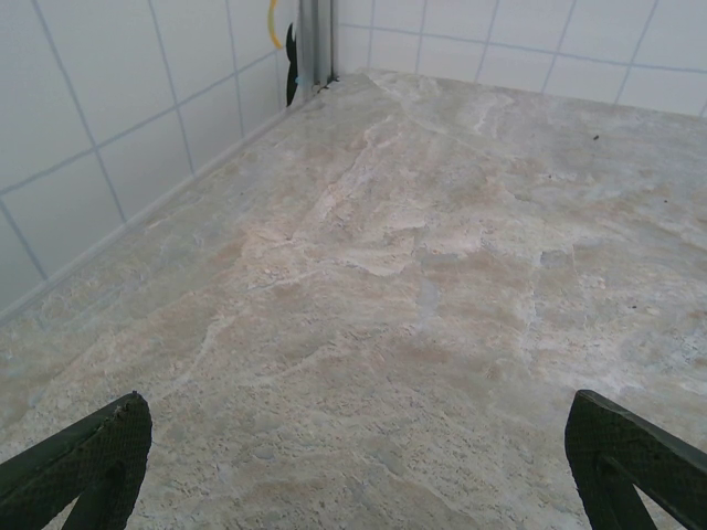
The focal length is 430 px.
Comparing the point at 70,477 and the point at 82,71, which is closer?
the point at 70,477

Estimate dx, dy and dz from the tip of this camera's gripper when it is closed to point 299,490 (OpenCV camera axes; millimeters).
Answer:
(-19, 44, 53)

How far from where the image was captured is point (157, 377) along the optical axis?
7.17 inches

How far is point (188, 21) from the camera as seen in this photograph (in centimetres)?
34.1

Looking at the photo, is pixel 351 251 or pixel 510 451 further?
pixel 351 251

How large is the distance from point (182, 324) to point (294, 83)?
406 millimetres

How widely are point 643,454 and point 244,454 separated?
12.9 centimetres

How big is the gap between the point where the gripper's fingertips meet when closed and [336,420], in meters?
0.078

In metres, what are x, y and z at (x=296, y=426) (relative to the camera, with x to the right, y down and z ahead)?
(-0.021, 0.061, 0.166)

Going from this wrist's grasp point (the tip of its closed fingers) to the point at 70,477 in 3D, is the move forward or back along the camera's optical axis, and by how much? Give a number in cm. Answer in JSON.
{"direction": "back", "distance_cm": 2.5}

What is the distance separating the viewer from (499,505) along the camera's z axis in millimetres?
145

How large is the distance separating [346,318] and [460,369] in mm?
58

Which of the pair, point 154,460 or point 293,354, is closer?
point 154,460

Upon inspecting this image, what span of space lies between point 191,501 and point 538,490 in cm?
11.9

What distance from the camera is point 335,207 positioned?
283mm

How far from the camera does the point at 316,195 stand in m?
0.294

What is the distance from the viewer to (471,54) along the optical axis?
48.0 centimetres

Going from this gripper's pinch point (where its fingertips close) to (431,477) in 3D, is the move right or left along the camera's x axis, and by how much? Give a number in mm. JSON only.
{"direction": "right", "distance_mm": 27}

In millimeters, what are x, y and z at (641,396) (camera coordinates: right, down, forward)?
(120, 54, 178)

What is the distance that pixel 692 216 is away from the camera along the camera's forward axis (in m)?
0.282

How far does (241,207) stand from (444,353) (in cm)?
16.3

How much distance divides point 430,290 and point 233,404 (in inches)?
4.35

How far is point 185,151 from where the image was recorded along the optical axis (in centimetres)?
37.5

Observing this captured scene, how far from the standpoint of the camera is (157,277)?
0.752 feet

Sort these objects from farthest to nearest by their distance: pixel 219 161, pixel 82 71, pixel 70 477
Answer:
pixel 219 161 > pixel 82 71 > pixel 70 477

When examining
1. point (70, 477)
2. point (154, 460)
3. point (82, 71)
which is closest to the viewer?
point (70, 477)

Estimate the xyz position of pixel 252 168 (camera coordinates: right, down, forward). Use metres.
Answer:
(-0.074, -0.074, 0.322)
